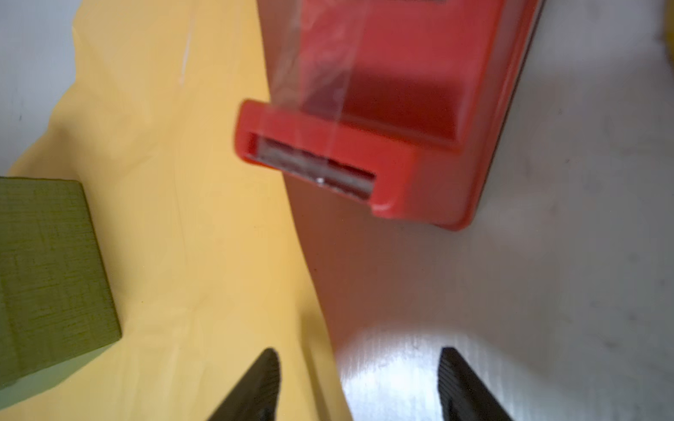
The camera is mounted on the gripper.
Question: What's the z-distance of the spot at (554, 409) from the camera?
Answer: 9.3 cm.

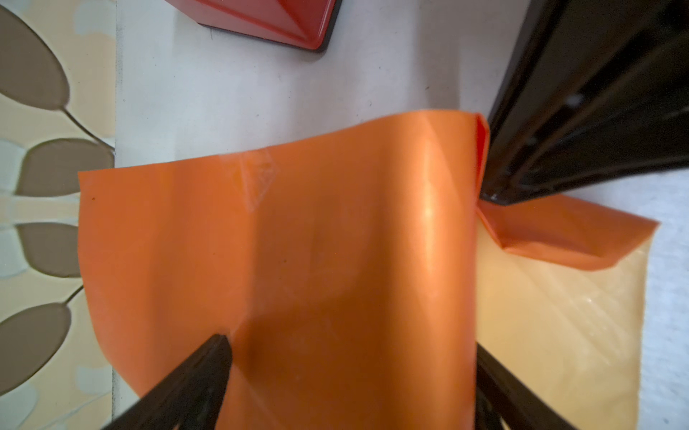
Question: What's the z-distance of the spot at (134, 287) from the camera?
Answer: 13.2 cm.

